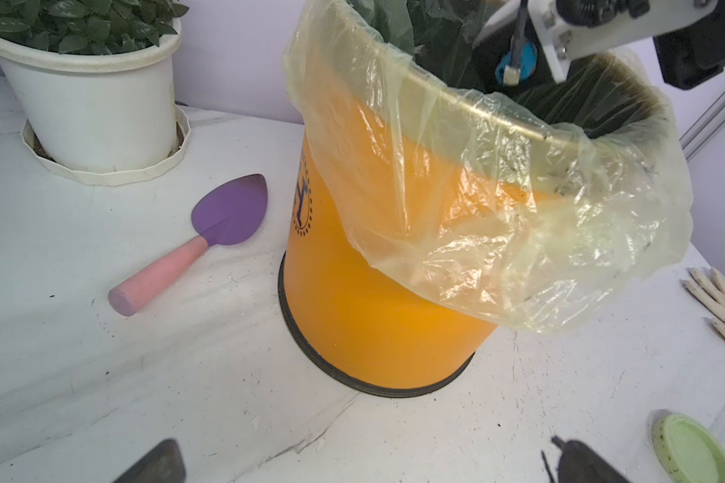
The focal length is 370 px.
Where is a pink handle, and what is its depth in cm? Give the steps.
Pixel: (159, 274)
Endpoints: (113, 308), (207, 244)
Size in the image = sqrt((207 - 113)^2 + (308 - 244)^2) = 114 px
Real size: about 9.9 cm
Depth = focal length * real size / size in the image = 370 * 9.9 / 114 = 32.1 cm
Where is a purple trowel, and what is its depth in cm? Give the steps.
Pixel: (228, 212)
Endpoints: (108, 294), (266, 190)
Size in the image = sqrt((266 - 108)^2 + (294 - 190)^2) = 189 px
Real size: about 19.5 cm
Depth = focal length * real size / size in the image = 370 * 19.5 / 189 = 38.2 cm
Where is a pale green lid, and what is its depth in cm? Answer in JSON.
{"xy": [693, 456], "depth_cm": 39.3}
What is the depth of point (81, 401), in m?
0.28
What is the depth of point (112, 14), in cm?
31.2
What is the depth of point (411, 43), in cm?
31.1
